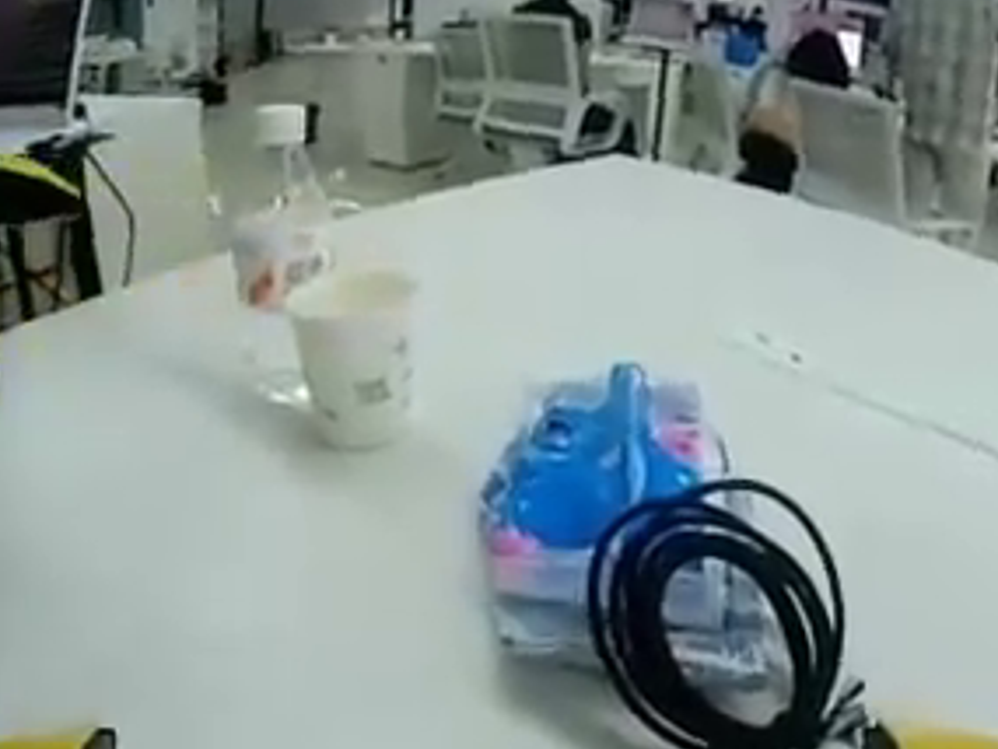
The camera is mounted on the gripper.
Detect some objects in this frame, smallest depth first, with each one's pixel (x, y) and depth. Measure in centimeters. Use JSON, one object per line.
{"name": "white paper cup", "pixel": [351, 327], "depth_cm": 36.7}
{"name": "blue plastic package", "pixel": [586, 449], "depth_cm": 37.6}
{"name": "clear plastic bottle", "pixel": [278, 243], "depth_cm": 39.7}
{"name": "gray mesh chair", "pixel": [852, 141], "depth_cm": 182.0}
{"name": "gray mesh chair", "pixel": [537, 99], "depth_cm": 281.5}

